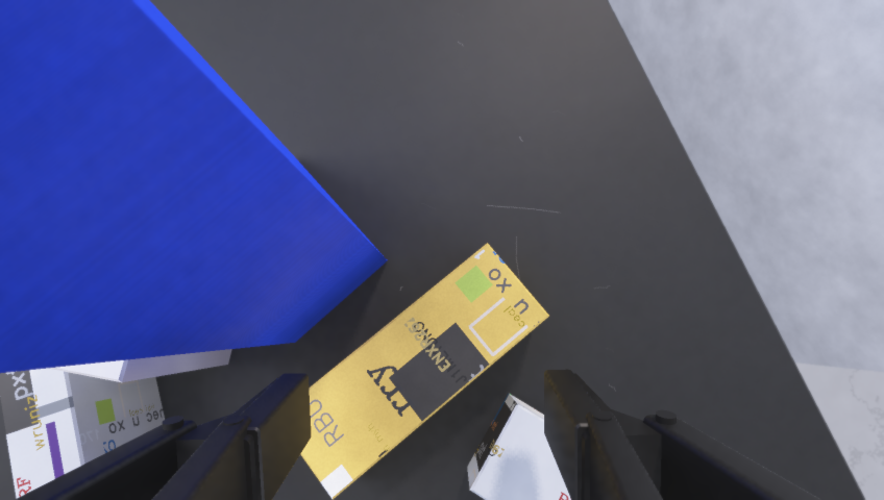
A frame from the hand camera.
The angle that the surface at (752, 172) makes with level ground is 90°.
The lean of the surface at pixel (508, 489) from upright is 90°.
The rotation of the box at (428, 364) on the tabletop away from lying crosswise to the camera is 39°.
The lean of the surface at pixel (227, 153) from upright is 0°.
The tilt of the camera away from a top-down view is 10°.
